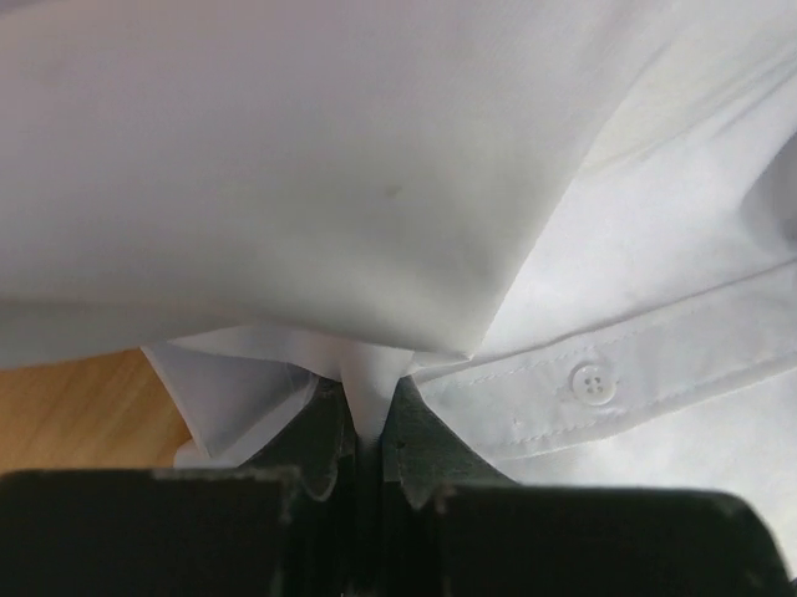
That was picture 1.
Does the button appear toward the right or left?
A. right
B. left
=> A. right
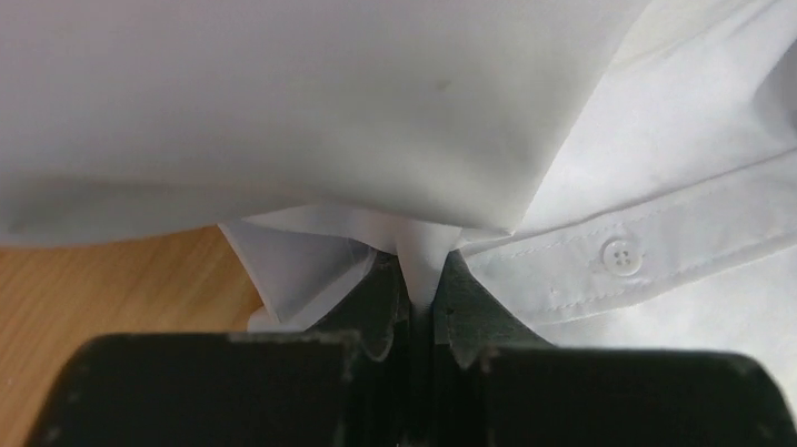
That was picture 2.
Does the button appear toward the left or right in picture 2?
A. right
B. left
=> A. right
